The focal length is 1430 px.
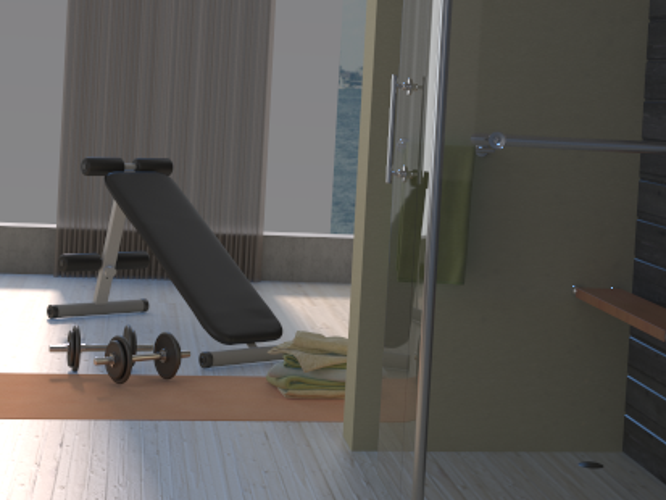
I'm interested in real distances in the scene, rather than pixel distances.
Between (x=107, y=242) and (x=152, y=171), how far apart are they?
39 cm

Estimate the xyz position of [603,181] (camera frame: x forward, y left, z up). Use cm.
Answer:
(362, -69, 17)

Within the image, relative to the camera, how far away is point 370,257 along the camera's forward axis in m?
4.43

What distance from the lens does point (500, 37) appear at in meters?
3.54

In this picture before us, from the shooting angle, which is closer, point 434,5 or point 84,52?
point 434,5

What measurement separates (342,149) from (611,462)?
117 feet

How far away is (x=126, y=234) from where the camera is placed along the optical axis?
802 centimetres

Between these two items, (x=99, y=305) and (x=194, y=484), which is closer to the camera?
(x=194, y=484)

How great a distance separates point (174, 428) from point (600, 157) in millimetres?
1797

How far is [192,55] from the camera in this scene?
7.92 m

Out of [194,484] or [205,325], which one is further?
[205,325]

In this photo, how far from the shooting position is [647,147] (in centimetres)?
363

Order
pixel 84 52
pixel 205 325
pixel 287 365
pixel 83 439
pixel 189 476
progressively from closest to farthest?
pixel 189 476 → pixel 83 439 → pixel 287 365 → pixel 205 325 → pixel 84 52

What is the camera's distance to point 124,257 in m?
6.74

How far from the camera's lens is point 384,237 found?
14.5ft

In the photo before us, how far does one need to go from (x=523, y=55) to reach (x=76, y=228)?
15.7 ft

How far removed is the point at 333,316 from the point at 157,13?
2068 mm

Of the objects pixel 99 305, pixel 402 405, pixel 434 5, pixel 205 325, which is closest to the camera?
pixel 434 5

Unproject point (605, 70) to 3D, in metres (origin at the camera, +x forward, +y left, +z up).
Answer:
(3.59, -0.70, 0.46)

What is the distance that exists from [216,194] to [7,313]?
166 centimetres

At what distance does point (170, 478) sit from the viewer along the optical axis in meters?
4.12

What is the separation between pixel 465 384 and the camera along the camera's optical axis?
3639 mm

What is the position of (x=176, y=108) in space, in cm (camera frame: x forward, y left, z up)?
(797, 86, 78)
